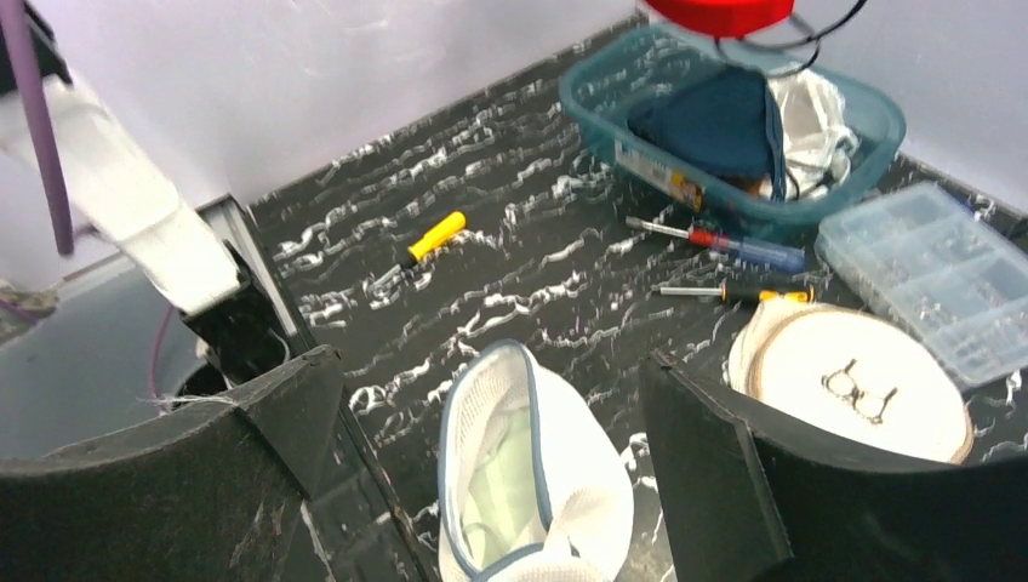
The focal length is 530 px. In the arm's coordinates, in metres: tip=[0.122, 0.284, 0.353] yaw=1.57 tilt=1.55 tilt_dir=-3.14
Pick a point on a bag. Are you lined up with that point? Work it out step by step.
Bag: pixel (512, 494)
Where the gripper would land if it went straight down: (551, 551)
Error right in the image ≈ -0.034 m
Error up in the image ≈ 0.060 m
Image right, in the arm's axes = (cos(yaw), sin(yaw)) = (cos(1.57), sin(1.57)) = (0.001, 1.000)
Image up, in the arm's axes = (-sin(yaw), cos(yaw)) = (-1.000, 0.001)
Move = error right × image right + error up × image up = -0.034 × (0.001, 1.000) + 0.060 × (-1.000, 0.001) = (-0.060, -0.034) m
Goal = tip + move = (0.122, 0.284) + (-0.060, -0.034) = (0.062, 0.250) m
Distance to move = √((-0.060)² + (-0.034)²) = 0.069 m
Lined up (within 0.02 m)? 0.069 ≥ 0.02, so no
